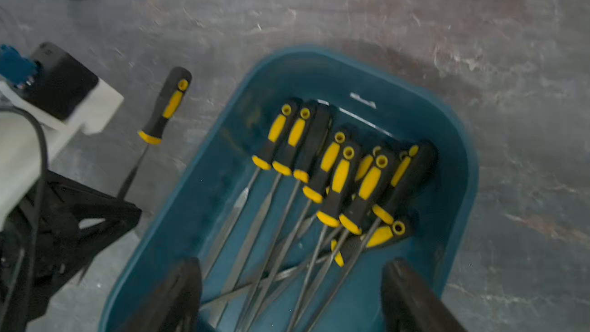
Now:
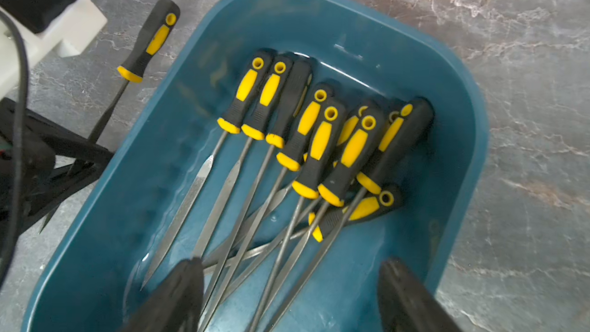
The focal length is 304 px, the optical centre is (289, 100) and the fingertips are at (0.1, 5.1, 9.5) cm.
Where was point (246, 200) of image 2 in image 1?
[277, 227]
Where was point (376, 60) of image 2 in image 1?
[386, 108]
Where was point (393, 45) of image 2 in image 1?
[399, 96]
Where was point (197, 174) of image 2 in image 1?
[234, 205]
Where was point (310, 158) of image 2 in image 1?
[331, 191]
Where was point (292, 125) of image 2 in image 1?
[315, 162]
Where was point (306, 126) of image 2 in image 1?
[327, 163]
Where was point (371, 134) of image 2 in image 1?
[384, 171]
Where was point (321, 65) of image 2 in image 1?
[340, 111]
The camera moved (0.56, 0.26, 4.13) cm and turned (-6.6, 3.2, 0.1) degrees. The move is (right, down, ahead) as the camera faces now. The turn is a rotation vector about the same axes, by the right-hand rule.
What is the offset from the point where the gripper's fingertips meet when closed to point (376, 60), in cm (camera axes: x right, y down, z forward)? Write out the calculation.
Match in image 1: (386, 108)
Lens distortion: small, but non-square pixels can throw off triangulation
Depth by eye ≈ 19.9 cm
Right of the camera ≈ 5.7 cm
Down from the camera ≈ -2.4 cm
From the fingertips = (right, down, depth) - fingertips = (5.7, -2.4, 19.9) - (0.1, 5.1, 9.5) = (5.6, -7.5, 10.4) cm
Between the fingers? no
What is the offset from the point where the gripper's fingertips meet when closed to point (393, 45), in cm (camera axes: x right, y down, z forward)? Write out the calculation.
Match in image 1: (399, 96)
Lens distortion: small, but non-square pixels can throw off triangulation
Depth by eye ≈ 17.5 cm
Right of the camera ≈ 6.0 cm
Down from the camera ≈ -2.9 cm
From the fingertips = (right, down, depth) - fingertips = (6.0, -2.9, 17.5) - (0.1, 5.1, 9.5) = (5.9, -8.0, 8.0) cm
Between the fingers? no
